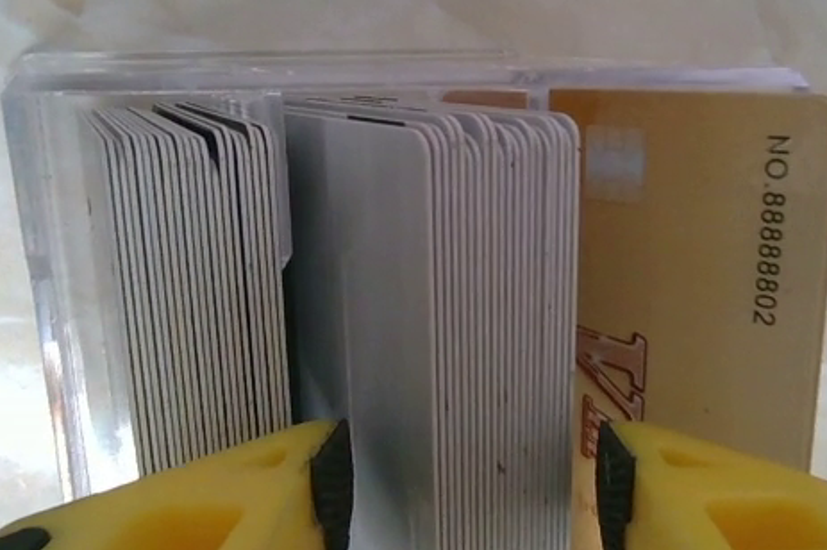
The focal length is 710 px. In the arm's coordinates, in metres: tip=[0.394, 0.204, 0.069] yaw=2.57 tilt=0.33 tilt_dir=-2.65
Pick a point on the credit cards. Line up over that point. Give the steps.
Credit cards: at (438, 325)
Where the gripper would land: (476, 455)
Gap right in the image ≈ -0.005 m
Gap up in the image ≈ 0.021 m
Image right, in the arm's axes = (cos(yaw), sin(yaw)) = (cos(2.57), sin(2.57)) = (-0.841, 0.541)
Image up, in the arm's axes = (-sin(yaw), cos(yaw)) = (-0.541, -0.841)
Move = gap right × image right + gap up × image up = -0.005 × (-0.841, 0.541) + 0.021 × (-0.541, -0.841) = (-0.007, -0.020) m
Goal = tip + move = (0.394, 0.204) + (-0.007, -0.020) = (0.387, 0.184) m
Length of the move = √((-0.007)² + (-0.020)²) = 0.021 m
Already lined up (within 0.02 m)? 0.021 ≥ 0.02, so no
